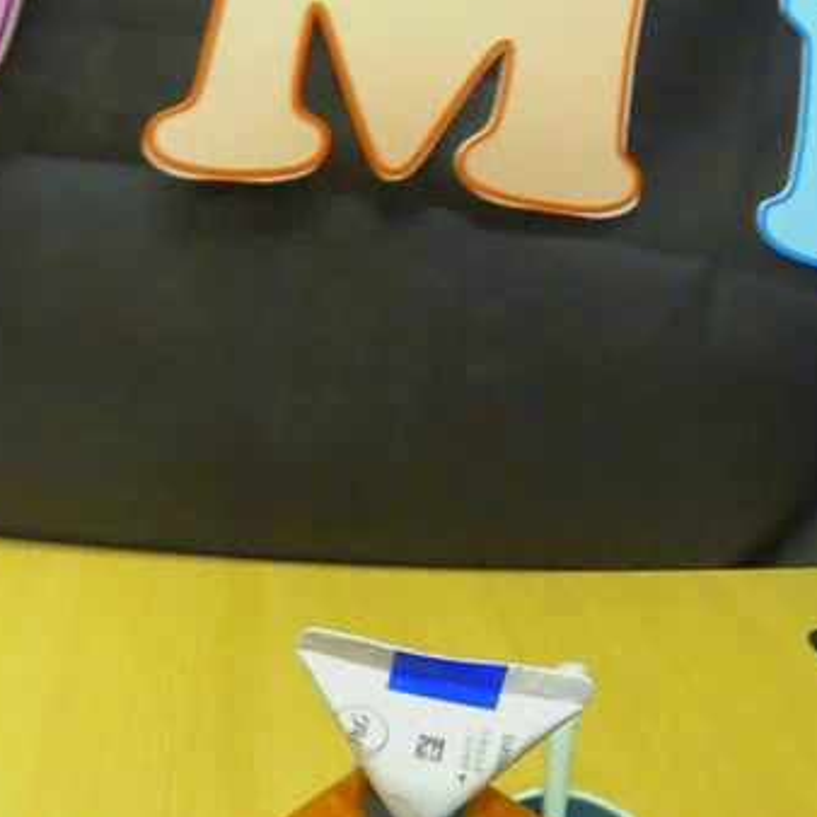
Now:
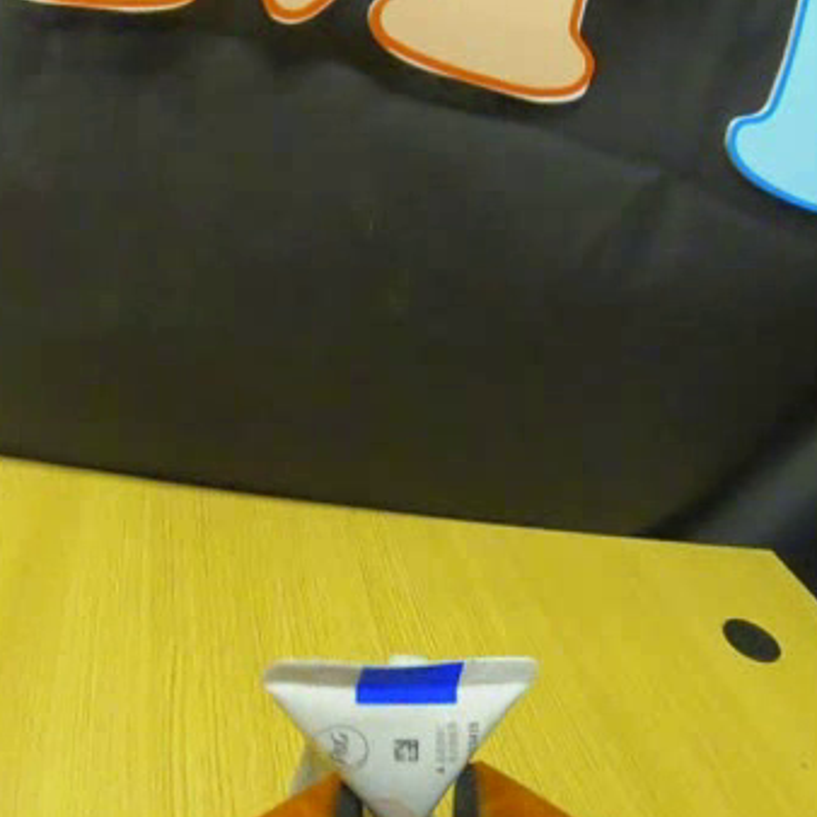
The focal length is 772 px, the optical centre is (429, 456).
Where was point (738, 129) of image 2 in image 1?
[767, 211]
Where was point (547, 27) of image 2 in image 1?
[598, 152]
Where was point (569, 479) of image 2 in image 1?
[665, 526]
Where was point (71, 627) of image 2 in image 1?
[282, 685]
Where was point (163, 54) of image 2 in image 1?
[292, 212]
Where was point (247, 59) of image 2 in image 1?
[362, 211]
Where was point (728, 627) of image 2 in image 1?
[814, 636]
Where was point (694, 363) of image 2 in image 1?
[759, 415]
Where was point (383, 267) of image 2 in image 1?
[493, 369]
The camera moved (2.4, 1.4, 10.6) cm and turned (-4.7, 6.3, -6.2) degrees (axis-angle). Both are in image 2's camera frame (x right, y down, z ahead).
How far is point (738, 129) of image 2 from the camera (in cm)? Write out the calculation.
Same point in image 1: (767, 211)
Lens distortion: too large to triangulate
Depth ≈ 47.2 cm
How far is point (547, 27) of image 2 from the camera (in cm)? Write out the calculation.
Same point in image 1: (598, 152)
Lens distortion: too large to triangulate
Depth ≈ 39.9 cm
